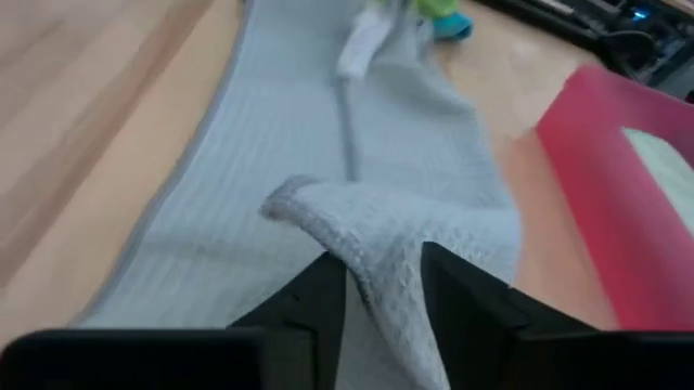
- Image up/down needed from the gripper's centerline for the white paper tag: Up.
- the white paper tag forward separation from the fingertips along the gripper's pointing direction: 25.5 centimeters.
